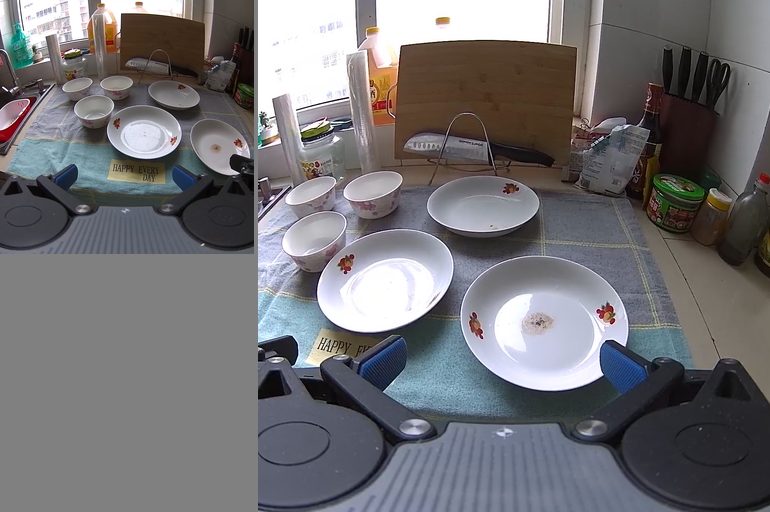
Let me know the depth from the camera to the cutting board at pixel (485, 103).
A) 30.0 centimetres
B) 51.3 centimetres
B

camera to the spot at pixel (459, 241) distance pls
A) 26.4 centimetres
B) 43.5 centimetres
B

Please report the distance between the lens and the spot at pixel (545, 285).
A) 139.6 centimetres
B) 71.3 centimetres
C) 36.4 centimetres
C

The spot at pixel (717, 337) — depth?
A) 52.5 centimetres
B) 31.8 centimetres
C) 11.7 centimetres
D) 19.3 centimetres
B

